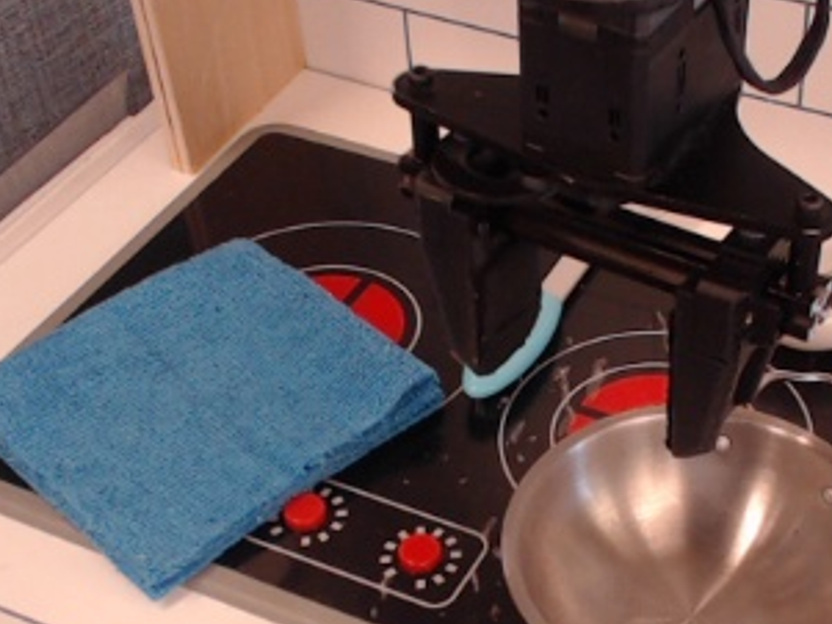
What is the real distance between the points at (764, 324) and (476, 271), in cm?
6.6
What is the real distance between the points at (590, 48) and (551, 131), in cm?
2.3
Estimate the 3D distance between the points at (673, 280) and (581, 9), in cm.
6.8
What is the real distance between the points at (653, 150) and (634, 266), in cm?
3.2
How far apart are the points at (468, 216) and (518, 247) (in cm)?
2.7
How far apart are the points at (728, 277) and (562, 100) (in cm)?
4.7
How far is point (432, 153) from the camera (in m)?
0.367
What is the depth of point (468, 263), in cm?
36.4
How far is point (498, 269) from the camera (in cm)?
37.5
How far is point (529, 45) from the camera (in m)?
0.321
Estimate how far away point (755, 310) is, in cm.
33.8
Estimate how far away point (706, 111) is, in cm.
34.3
